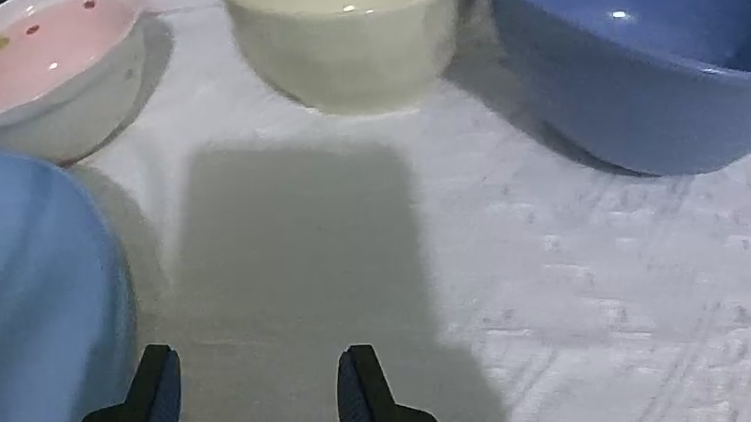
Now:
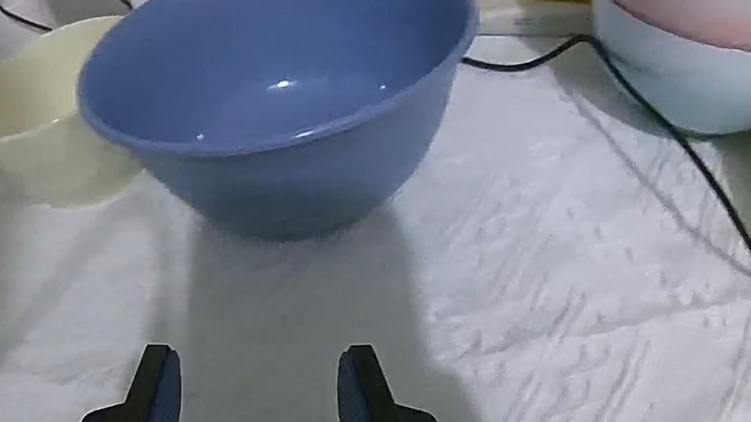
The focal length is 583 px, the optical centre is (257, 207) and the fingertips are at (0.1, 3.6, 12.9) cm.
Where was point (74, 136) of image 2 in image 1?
[428, 20]
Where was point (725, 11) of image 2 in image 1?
out of view
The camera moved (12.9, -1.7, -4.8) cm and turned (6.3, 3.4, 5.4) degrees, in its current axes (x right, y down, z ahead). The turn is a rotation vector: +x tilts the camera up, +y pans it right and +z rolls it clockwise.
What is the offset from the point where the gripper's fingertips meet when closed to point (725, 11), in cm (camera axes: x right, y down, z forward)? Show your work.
Same point in image 1: out of view, so can't triangulate
Depth ≈ 15.9 cm
Right of the camera ≈ 17.8 cm
Down from the camera ≈ -7.4 cm
Offset = (right, down, depth) - fingertips = (17.8, -7.4, 15.9) - (0.1, 3.6, 12.9) = (17.7, -11.0, 3.0) cm
Between the fingers? no
